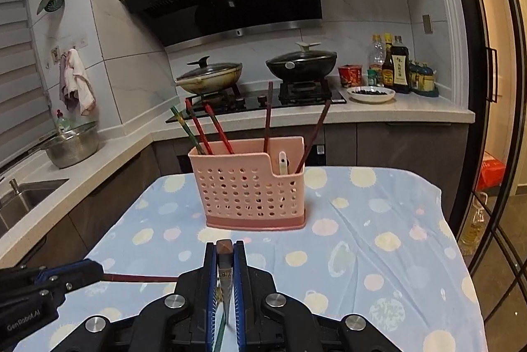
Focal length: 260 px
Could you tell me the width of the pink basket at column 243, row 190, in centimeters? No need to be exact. About 18 centimeters, judging by the image.
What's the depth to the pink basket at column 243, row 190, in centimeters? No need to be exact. Roughly 42 centimeters from the viewpoint.
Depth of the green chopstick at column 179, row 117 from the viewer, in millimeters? About 430 millimeters.
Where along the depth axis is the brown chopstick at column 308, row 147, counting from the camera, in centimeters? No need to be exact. Its depth is about 40 centimeters.
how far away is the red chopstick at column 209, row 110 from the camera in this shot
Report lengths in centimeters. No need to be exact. The camera is 44 centimeters from the red chopstick at column 209, row 110.
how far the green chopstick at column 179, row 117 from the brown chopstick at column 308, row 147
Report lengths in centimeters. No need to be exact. Best guess: 22 centimeters.
